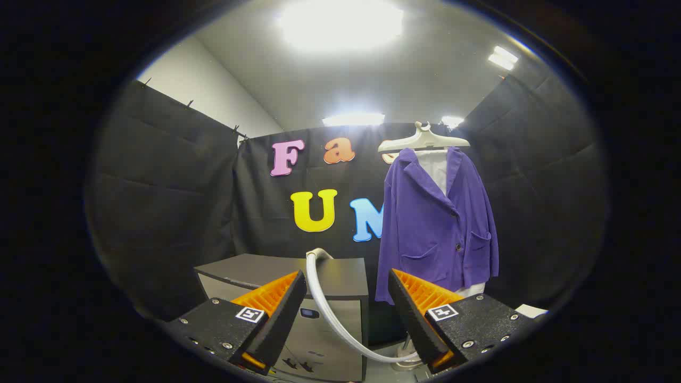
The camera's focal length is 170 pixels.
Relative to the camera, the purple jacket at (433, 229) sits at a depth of 49 cm.
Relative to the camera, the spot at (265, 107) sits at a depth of 233 cm.
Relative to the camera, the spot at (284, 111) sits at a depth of 258 cm.
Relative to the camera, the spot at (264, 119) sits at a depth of 232 cm.
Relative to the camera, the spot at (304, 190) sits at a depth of 117 cm.
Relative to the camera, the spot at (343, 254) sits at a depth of 105 cm.
